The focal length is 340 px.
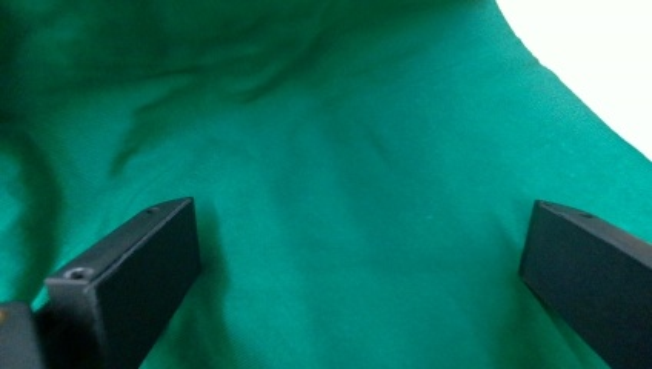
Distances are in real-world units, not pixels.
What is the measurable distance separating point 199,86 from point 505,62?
121 mm

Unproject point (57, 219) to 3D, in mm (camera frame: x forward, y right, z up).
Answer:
(110, -89, -12)

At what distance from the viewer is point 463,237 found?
0.100 m

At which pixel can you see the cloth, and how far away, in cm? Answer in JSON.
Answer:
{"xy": [346, 191], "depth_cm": 10.8}

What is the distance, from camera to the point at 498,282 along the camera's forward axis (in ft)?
0.309

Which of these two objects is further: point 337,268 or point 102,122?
point 102,122

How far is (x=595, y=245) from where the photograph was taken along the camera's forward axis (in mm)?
66

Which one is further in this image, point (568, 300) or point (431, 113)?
point (431, 113)

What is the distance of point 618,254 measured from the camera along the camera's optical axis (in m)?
0.061

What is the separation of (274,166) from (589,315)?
3.64 inches

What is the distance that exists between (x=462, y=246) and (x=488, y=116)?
5.2 centimetres

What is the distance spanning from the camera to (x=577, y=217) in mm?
74

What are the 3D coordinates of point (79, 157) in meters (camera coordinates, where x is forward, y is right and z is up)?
(0.120, -0.089, 0.010)

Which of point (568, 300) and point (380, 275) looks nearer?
point (568, 300)

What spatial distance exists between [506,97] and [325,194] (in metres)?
0.076

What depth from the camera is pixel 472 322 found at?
91mm

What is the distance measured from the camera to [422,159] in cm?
11.4

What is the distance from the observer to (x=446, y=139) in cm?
11.8
